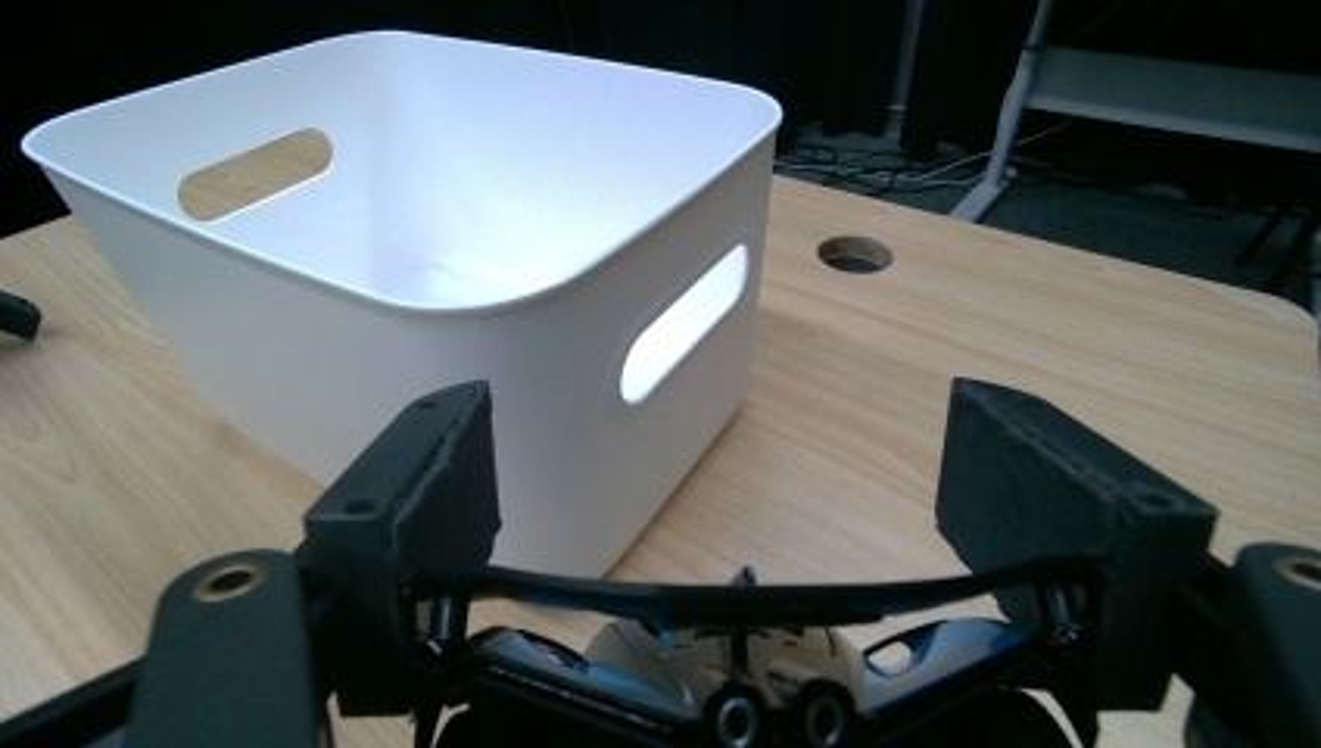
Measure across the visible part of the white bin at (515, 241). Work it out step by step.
Actual span ~ 25.5 cm
Edge pixels: (99, 247), (753, 341)
Apparent span = sqrt((753 - 99)**2 + (341 - 247)**2) = 661 px
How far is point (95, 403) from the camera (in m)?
0.36
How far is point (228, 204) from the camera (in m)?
0.54
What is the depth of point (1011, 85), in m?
1.73
